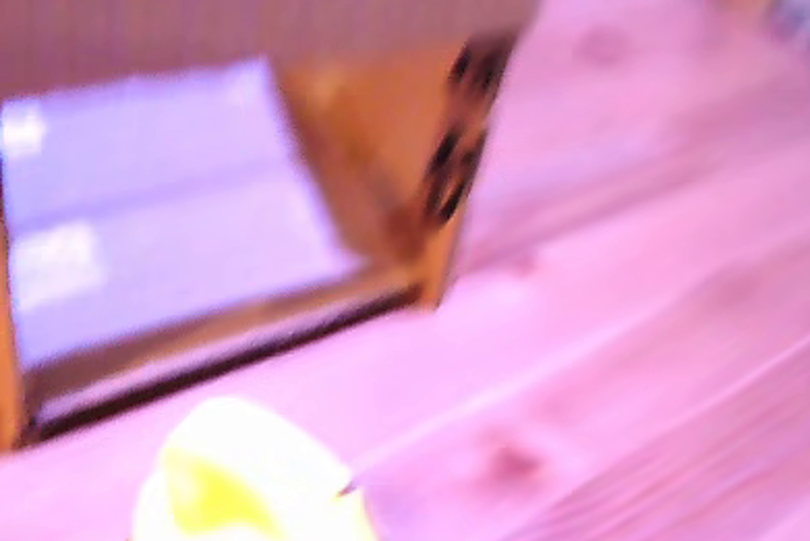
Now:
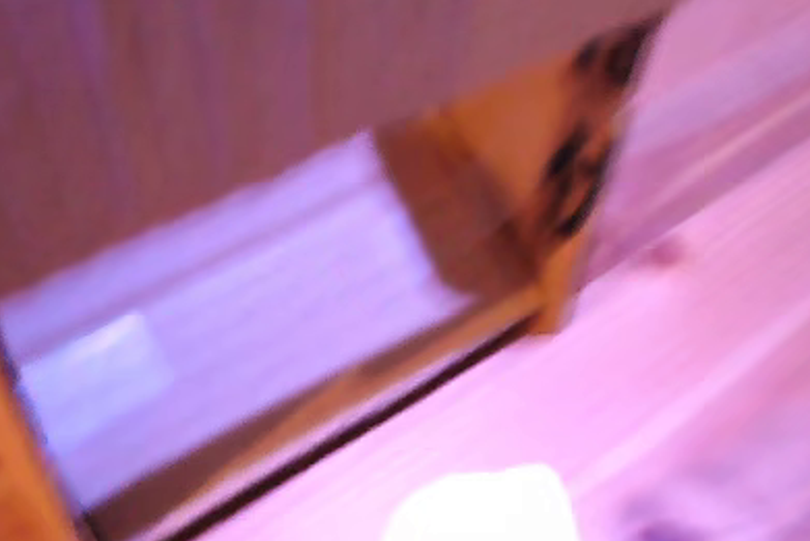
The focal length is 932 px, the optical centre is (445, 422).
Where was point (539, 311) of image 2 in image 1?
[420, 285]
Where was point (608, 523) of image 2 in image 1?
[473, 442]
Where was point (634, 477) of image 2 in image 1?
[495, 412]
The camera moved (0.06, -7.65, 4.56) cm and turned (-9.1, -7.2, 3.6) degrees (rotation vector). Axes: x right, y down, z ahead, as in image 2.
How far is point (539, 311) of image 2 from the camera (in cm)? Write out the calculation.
Match in image 1: (420, 285)
Lens distortion: small
With the camera's turn undone = (420, 285) rotated by (9.1, 7.2, -3.6) degrees = (525, 126)
Parallax in y = 126 - 311 = -185 px
Pixels from centre = 126 - 422 = -296 px
Depth = (focal length * move down - pixels from centre * move ahead) / parallax = (932 * (-7.65) - (-296) * 4.56) / (-185) = (-7129.8 - (-1349.76)) / (-185) = -5780.04 / (-185) = 31.2 cm
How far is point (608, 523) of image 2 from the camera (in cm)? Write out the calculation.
Match in image 1: (473, 442)
Lens distortion: small
With the camera's turn undone = (473, 442) rotated by (9.1, 7.2, -3.6) degrees = (589, 287)
Parallax in y = 287 - 523 = -236 px
Pixels from centre = 287 - 422 = -135 px
Depth = (focal length * move down - pixels from centre * move ahead) / parallax = (932 * (-7.65) - (-135) * 4.56) / (-236) = (-7129.8 - (-615.6)) / (-236) = -6514.2 / (-236) = 27.6 cm
